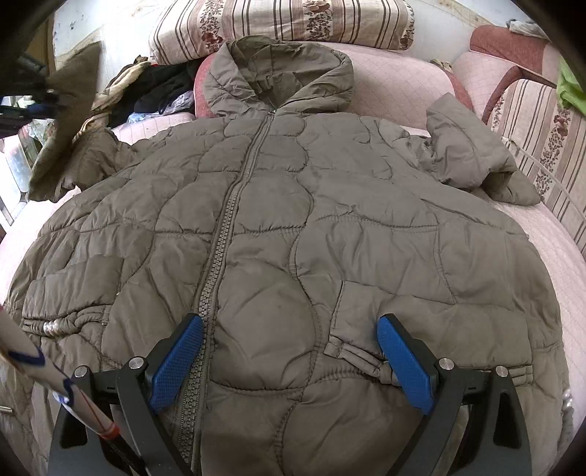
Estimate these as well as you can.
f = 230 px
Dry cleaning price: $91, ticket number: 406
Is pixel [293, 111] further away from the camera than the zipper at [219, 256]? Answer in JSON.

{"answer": true}

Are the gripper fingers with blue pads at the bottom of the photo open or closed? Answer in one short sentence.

The gripper is open, with its two fingers well apart.

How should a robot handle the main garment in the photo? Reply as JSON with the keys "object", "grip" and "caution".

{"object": "puffer jacket", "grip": "pinch a fold of the fabric gently but firmly", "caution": "avoid snagging or pulling hard on the zipper"}

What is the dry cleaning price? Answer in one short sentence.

The dry cleaning price is $91.

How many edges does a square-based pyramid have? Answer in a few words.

Eight edges

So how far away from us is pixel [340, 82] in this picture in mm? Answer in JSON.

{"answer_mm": 330}

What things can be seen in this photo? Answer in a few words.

Puffer jacket, cushions, piled cloth, robot grippers

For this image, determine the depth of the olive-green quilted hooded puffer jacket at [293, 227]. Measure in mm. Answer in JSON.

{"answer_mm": 141}

